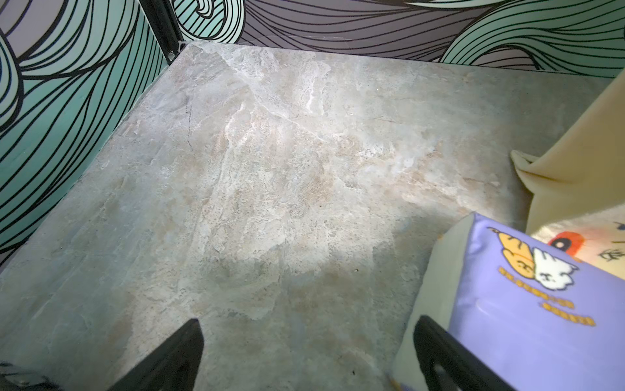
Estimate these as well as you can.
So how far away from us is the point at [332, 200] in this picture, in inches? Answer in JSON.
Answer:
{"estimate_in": 7.6}
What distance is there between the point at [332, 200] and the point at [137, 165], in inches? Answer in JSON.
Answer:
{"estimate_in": 7.7}
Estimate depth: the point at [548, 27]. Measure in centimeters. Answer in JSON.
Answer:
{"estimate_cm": 30.5}
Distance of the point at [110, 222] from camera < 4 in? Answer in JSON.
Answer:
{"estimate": false}
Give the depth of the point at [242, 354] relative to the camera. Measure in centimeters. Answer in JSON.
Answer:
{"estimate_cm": 13.4}
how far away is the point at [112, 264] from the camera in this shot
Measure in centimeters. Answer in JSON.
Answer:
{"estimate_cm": 16.3}
